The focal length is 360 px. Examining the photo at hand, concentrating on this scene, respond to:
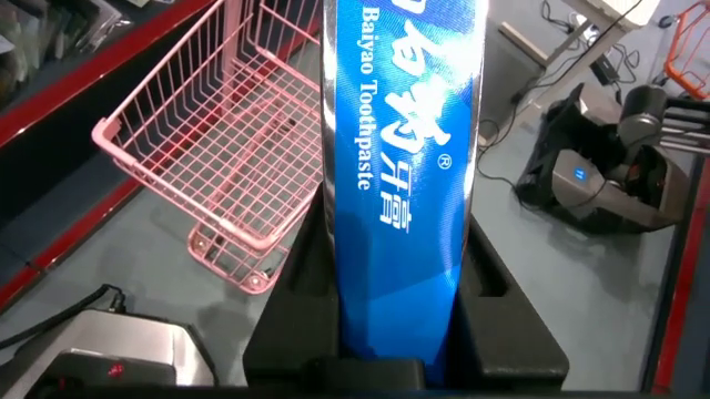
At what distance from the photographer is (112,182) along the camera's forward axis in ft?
3.646

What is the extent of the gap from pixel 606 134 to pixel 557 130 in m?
0.183

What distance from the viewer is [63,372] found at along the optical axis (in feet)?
2.743

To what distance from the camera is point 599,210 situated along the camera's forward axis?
1352 mm

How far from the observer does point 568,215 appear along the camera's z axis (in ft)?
4.905

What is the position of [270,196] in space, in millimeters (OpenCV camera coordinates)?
(-277, -12, 1318)

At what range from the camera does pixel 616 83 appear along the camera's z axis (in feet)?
6.345

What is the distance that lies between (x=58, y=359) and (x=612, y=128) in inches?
77.76

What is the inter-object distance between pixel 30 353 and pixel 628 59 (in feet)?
9.332

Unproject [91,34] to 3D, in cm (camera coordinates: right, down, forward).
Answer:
(-55.8, -36.3, 80.5)

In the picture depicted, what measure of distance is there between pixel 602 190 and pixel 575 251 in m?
0.307

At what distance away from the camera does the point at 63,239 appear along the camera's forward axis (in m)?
1.056

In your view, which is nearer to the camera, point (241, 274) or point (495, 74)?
point (241, 274)

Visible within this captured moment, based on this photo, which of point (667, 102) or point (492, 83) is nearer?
point (667, 102)

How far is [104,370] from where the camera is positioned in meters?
0.847

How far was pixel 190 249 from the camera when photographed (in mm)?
1085

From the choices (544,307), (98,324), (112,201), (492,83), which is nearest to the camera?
(98,324)
